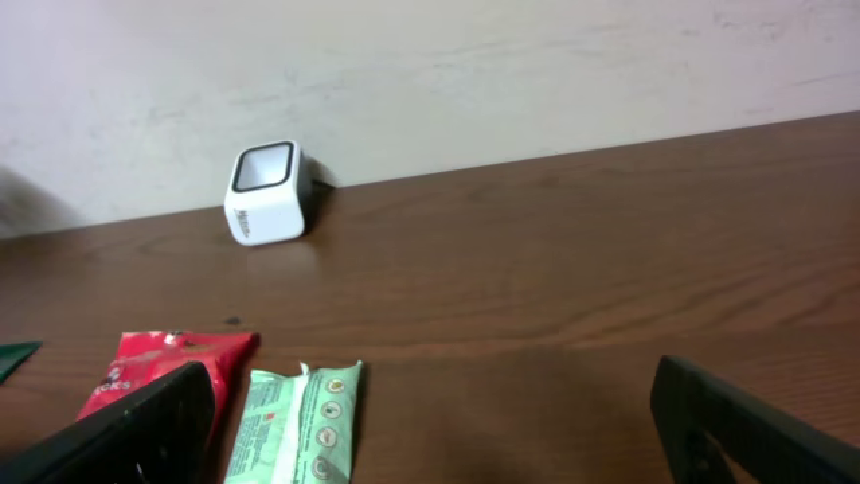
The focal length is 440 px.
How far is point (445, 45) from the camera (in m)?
0.53
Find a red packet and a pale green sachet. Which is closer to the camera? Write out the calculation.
Red packet: at (153, 351), depth: about 34.2 cm
Pale green sachet: at (293, 437), depth: about 25.3 cm
Depths: 25.3 < 34.2
Closer: pale green sachet
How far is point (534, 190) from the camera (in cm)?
52.0
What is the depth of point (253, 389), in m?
0.30
